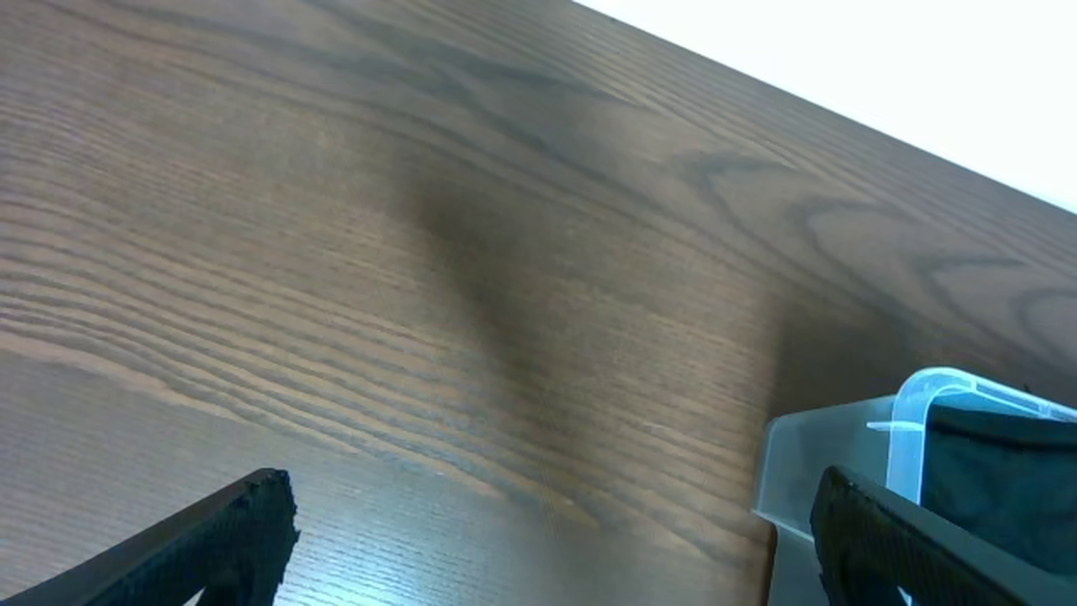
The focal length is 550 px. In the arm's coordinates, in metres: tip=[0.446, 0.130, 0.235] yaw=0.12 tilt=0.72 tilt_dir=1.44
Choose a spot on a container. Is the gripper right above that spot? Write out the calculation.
Container: pixel (865, 436)
Spot straight below the gripper: (453, 455)
Gap right in the image ≈ 0.188 m
Gap up in the image ≈ 0.011 m
Image right, in the arm's axes = (cos(yaw), sin(yaw)) = (cos(0.12), sin(0.12)) = (0.993, 0.120)
Image up, in the arm's axes = (-sin(yaw), cos(yaw)) = (-0.120, 0.993)
Move = gap right × image right + gap up × image up = 0.188 × (0.993, 0.120) + 0.011 × (-0.120, 0.993) = (0.185, 0.033) m
Goal = tip + move = (0.446, 0.130) + (0.185, 0.033) = (0.631, 0.163) m
Length of the move = √(0.185² + 0.033²) = 0.188 m
Lined up (within 0.02 m)? 0.188 ≥ 0.02, so no
